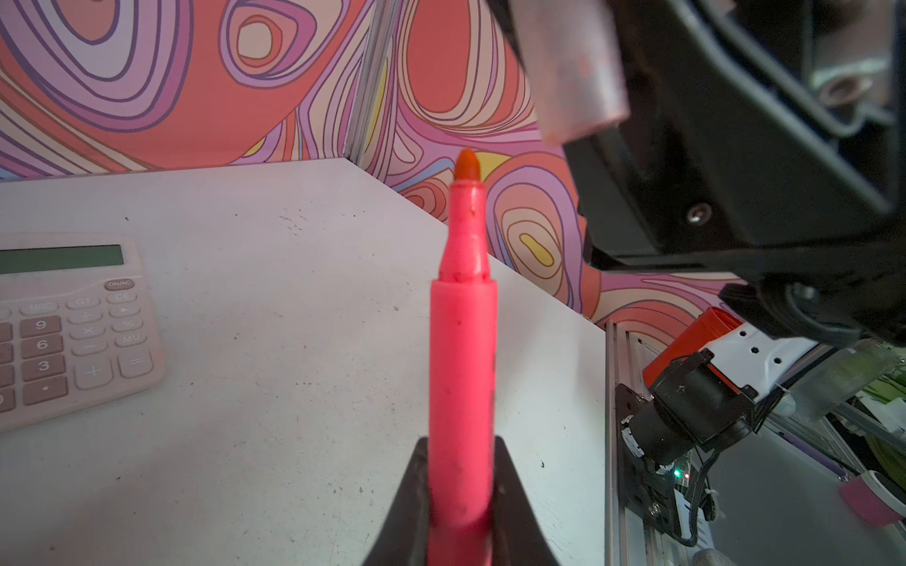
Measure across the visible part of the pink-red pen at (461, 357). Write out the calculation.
Physical size ≈ 1.4 cm
Opposite edges: (429, 357), (495, 358)
Apparent size = √((495 − 429)² + (358 − 357)²) = 66 px
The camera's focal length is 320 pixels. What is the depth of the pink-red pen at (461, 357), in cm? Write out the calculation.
Depth = focal length × physical size ÷ apparent size = 320 × 1.4 ÷ 66 = 6.8 cm
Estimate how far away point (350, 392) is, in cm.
31.7
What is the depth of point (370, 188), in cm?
70.1
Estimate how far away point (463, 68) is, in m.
0.659
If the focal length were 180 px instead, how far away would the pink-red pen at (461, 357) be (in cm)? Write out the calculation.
Depth = focal length × physical size ÷ apparent size = 180 × 1.4 ÷ 66 = 3.8 cm
